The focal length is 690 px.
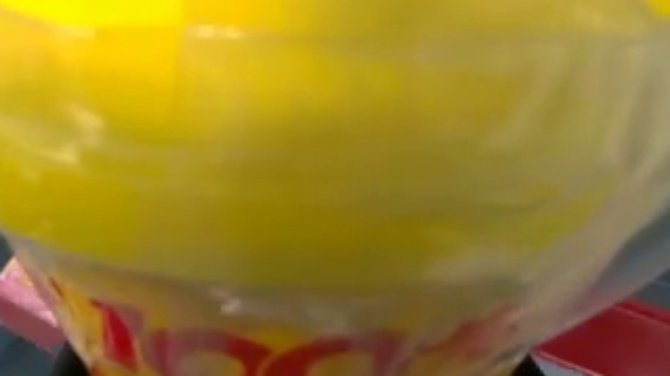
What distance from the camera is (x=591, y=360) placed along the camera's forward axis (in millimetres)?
298

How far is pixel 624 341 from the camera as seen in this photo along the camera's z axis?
290 millimetres

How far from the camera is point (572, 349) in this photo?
300 millimetres

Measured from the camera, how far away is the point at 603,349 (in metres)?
0.294

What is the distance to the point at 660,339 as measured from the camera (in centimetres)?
28.5

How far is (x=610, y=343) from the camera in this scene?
293mm
